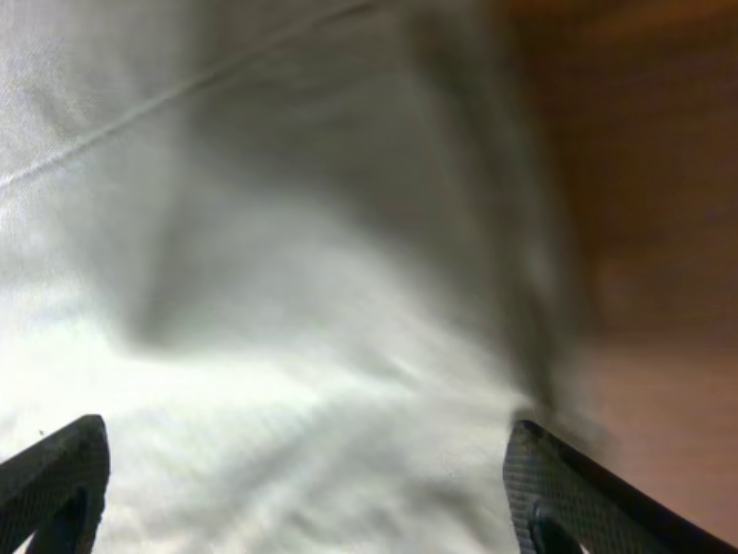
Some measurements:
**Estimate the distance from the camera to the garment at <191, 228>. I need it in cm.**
11.4 cm

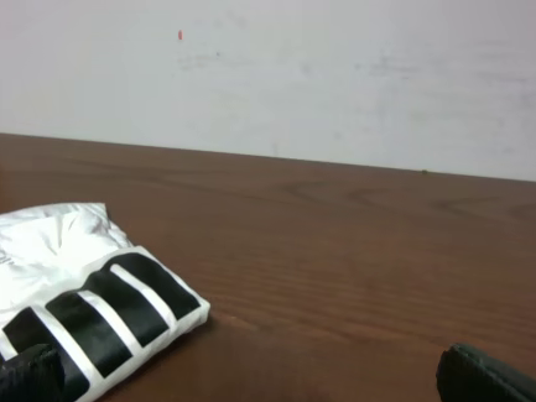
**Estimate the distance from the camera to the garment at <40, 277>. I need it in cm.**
30.4 cm

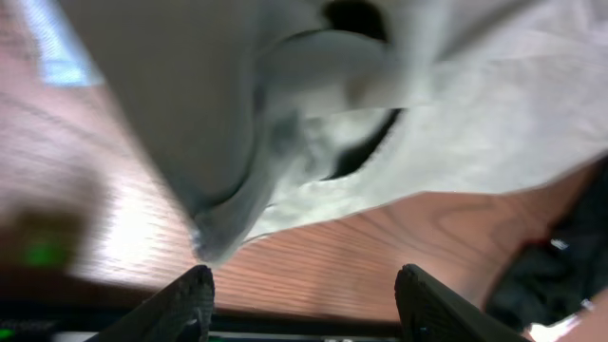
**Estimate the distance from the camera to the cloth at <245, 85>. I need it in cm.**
19.7 cm

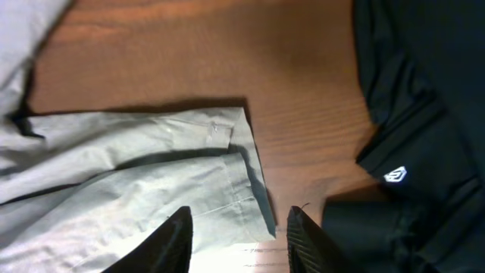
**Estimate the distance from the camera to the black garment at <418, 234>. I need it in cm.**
20.6 cm

